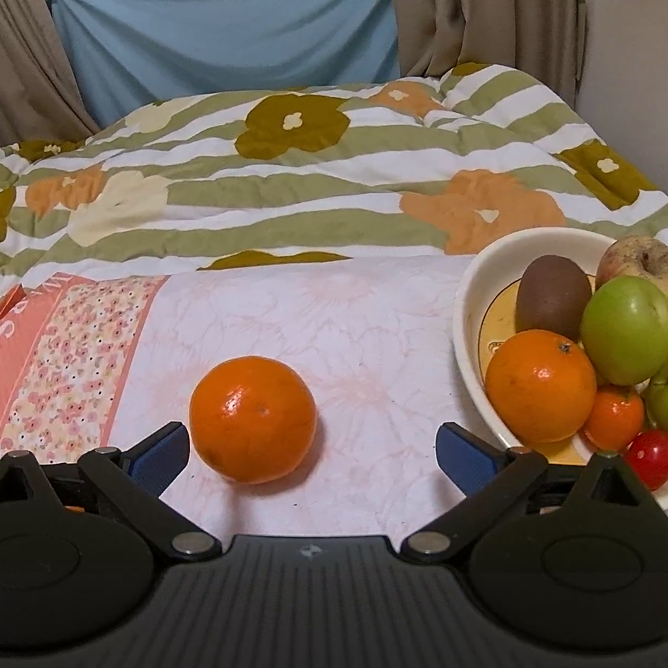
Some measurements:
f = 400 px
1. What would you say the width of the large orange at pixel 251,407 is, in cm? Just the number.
6.0
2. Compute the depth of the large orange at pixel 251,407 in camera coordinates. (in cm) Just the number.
17.6
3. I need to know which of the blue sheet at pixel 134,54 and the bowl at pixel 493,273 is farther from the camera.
blue sheet
